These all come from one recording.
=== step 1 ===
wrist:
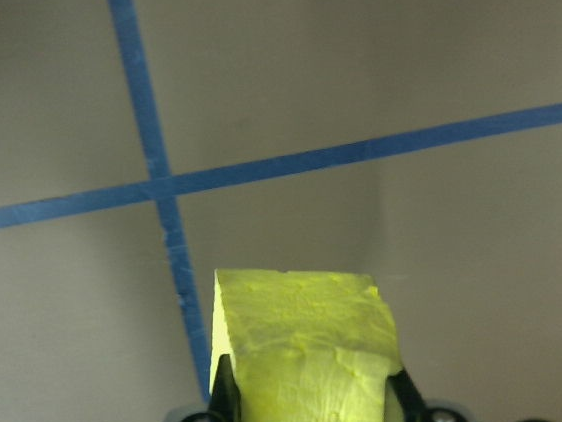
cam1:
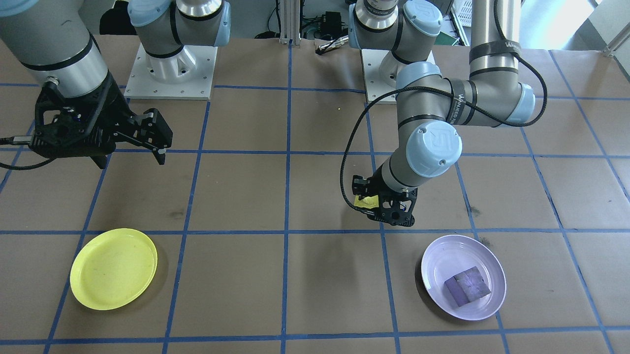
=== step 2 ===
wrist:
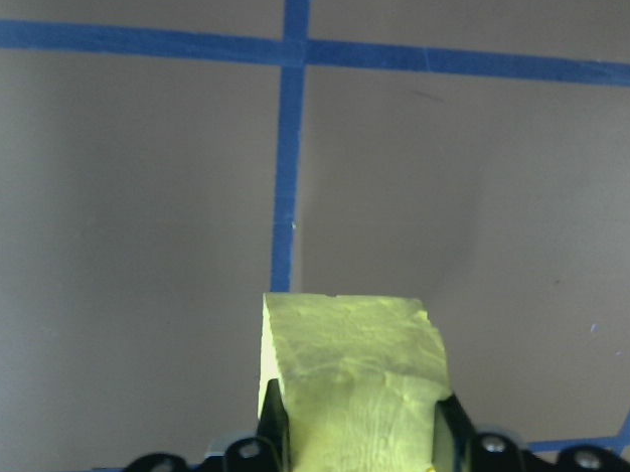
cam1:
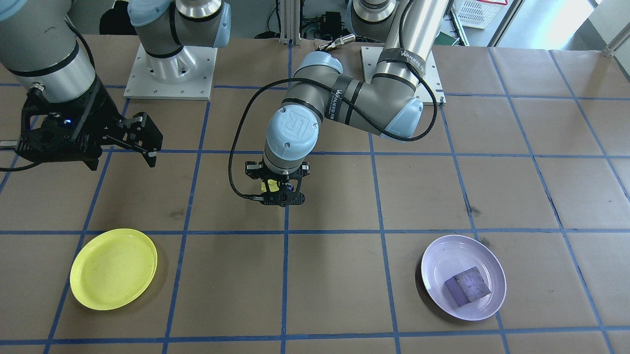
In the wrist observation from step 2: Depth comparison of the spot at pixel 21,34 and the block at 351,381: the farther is the spot at pixel 21,34.
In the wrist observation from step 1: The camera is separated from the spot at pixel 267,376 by 13.1 cm.
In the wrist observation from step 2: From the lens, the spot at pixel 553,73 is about 20.5 cm away.
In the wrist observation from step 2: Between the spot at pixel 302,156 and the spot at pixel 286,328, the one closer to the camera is the spot at pixel 286,328.
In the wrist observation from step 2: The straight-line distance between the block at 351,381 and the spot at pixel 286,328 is 3.4 cm.
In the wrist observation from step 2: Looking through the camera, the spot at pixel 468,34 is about 19.4 cm away.
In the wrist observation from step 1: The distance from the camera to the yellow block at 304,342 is 13.7 cm.
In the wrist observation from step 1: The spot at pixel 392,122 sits 22.2 cm from the camera.
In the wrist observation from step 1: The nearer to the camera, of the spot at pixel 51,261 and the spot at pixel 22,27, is the spot at pixel 22,27.
